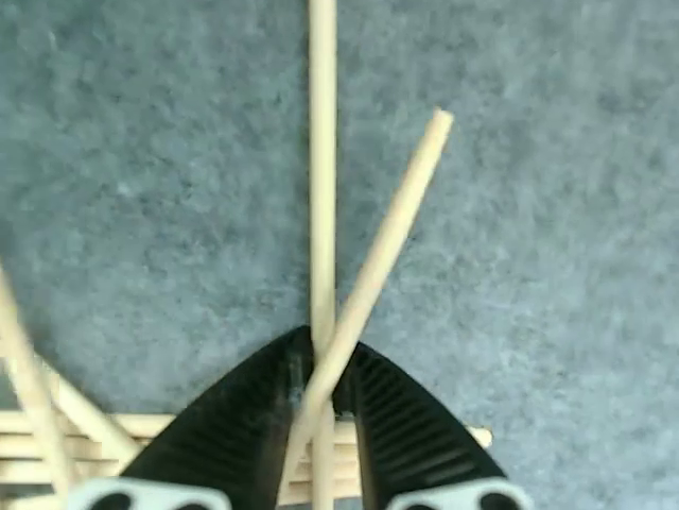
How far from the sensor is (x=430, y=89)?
0.106 meters

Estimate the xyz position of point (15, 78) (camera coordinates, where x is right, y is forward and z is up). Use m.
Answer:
(-0.072, 0.102, 0.038)

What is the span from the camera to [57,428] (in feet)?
0.357

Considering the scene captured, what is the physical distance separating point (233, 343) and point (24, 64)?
76 mm

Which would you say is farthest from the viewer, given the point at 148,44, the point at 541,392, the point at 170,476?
the point at 541,392

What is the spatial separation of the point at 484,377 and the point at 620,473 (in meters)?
0.051

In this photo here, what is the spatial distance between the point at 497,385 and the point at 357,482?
0.045 metres

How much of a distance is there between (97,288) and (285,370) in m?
0.050

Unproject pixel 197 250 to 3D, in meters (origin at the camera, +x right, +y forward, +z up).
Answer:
(-0.036, 0.113, 0.001)

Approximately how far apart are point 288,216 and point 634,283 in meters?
0.087

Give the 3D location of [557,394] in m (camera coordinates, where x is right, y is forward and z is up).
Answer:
(0.055, 0.127, -0.037)

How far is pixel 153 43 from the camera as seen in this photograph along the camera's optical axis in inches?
3.98

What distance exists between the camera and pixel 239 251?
113mm

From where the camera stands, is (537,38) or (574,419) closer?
(537,38)

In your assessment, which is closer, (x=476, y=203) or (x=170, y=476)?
(x=170, y=476)

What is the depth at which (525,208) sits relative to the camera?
0.114 meters

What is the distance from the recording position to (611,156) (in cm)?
11.1

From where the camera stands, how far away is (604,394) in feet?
0.419

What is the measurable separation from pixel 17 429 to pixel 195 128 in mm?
88

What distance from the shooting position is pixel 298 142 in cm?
10.7

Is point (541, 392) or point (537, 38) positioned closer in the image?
point (537, 38)

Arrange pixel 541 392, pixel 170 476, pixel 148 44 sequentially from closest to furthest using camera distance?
1. pixel 170 476
2. pixel 148 44
3. pixel 541 392

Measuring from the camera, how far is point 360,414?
97 mm
